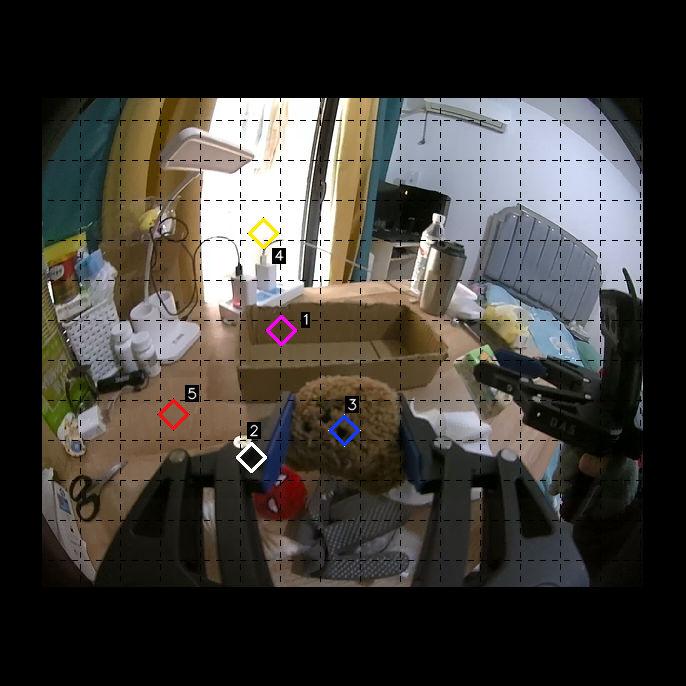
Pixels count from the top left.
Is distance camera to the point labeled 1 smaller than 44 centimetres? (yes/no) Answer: Yes.
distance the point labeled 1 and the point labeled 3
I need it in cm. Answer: Just about 26.3 centimetres.
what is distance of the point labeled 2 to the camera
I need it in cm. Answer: Its depth is about 7.0 centimetres.
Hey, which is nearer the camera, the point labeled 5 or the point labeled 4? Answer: The point labeled 5, I think.
